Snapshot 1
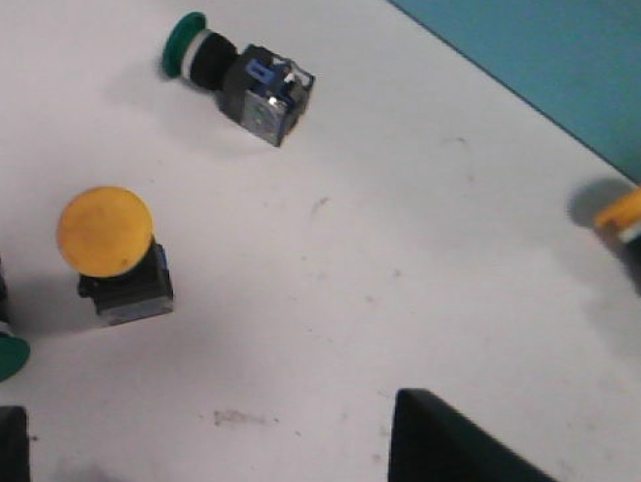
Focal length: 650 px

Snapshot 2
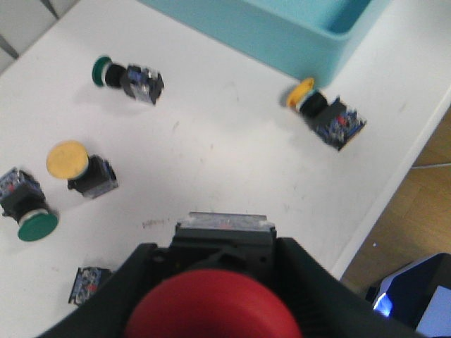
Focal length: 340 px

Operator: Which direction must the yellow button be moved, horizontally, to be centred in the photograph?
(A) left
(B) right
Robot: B
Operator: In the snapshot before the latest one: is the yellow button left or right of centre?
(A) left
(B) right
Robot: A
